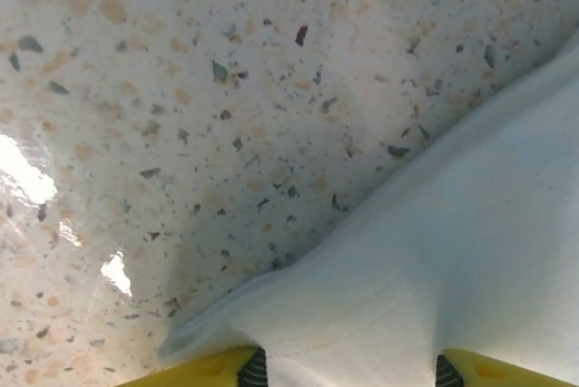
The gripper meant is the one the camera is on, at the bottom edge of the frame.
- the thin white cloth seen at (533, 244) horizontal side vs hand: right
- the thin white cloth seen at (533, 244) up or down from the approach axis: up
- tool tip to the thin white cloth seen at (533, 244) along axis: 1.8 cm
